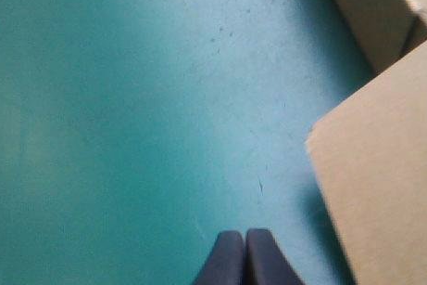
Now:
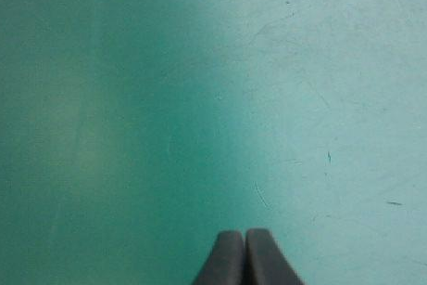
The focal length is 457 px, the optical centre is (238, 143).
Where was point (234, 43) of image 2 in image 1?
[165, 81]
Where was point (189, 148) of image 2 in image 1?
[129, 189]
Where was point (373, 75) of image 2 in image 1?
[296, 105]
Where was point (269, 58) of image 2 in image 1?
[199, 95]
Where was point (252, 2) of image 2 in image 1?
[179, 40]
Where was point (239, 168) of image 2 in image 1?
[179, 204]
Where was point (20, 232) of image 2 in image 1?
out of view
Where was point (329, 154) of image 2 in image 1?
[261, 183]
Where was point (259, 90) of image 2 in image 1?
[193, 126]
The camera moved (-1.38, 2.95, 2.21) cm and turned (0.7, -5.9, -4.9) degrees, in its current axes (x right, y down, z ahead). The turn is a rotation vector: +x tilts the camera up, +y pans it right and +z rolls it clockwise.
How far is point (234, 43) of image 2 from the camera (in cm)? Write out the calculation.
In image 1: (165, 81)
Lens distortion: small
Corrected for the turn = (165, 81) rotated by (-0.7, 5.9, 4.9) degrees = (218, 83)
Parallax in y = 83 - 43 = 40 px
Pixels from centre = 83 - 143 = -60 px
Depth = (focal length * move down - pixels from centre * move ahead) / parallax = (457 * 2.95 - (-60) * 2.21) / 40 = (1348.15 - (-132.6)) / 40 = 1480.75 / 40 = 37.0 cm
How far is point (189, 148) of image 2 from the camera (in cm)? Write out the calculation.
In image 1: (129, 189)
Lens distortion: small
Corrected for the turn = (129, 189) rotated by (-0.7, 5.9, 4.9) degrees = (174, 186)
Parallax in y = 186 - 148 = 38 px
Pixels from centre = 186 - 143 = 43 px
Depth = (focal length * move down - pixels from centre * move ahead) / parallax = (457 * 2.95 - 43 * 2.21) / 38 = (1348.15 - 95.03) / 38 = 1253.12 / 38 = 33.0 cm
